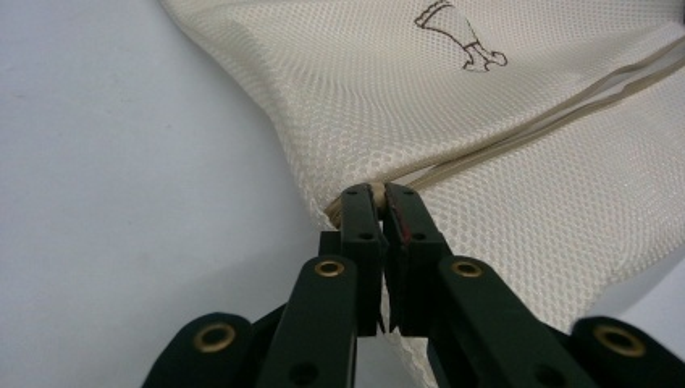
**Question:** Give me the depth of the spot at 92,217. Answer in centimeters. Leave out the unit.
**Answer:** 16.1

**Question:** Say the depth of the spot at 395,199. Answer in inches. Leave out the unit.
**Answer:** 4.1

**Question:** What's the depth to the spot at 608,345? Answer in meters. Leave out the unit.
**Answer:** 0.057

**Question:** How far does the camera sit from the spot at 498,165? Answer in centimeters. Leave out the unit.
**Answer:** 19.1

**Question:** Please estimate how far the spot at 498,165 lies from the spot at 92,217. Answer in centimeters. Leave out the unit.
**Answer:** 20.5

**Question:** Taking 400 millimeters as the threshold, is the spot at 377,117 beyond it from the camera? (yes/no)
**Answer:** No

